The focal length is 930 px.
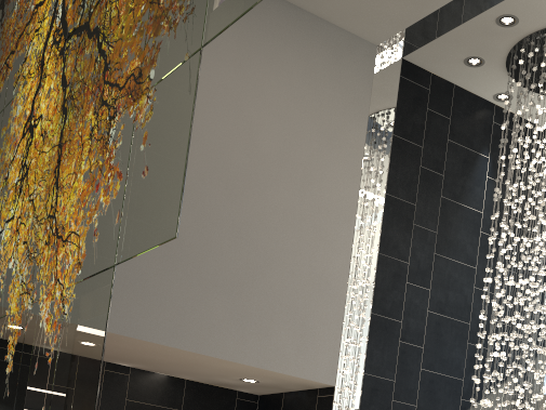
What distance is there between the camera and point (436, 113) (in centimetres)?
950

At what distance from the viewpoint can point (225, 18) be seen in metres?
2.86

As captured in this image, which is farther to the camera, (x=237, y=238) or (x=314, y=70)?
(x=314, y=70)

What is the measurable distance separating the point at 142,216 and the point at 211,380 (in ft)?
19.4

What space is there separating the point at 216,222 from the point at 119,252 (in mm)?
4775

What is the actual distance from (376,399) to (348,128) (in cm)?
243

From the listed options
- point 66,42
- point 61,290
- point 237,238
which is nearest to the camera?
point 61,290

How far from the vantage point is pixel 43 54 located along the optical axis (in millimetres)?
4537

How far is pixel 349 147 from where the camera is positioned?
8828 millimetres

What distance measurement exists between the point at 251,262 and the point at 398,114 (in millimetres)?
2211

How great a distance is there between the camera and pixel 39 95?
445 centimetres

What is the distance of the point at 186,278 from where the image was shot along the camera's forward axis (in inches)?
301

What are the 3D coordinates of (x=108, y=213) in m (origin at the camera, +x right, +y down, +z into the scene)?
(-0.56, 0.03, 3.31)

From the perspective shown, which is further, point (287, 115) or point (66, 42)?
point (287, 115)

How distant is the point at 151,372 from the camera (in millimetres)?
8671

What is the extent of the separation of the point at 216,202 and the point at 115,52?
433cm

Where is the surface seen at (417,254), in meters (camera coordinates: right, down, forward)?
(1.36, 0.46, 9.02)

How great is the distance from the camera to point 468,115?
973cm

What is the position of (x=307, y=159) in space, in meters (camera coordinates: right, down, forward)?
(0.30, -0.37, 8.55)

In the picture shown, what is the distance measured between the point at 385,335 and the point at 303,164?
1677 millimetres

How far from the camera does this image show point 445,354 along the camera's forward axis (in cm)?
896

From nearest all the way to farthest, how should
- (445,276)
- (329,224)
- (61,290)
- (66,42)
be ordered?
(61,290)
(66,42)
(329,224)
(445,276)

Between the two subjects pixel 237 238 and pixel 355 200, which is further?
pixel 355 200
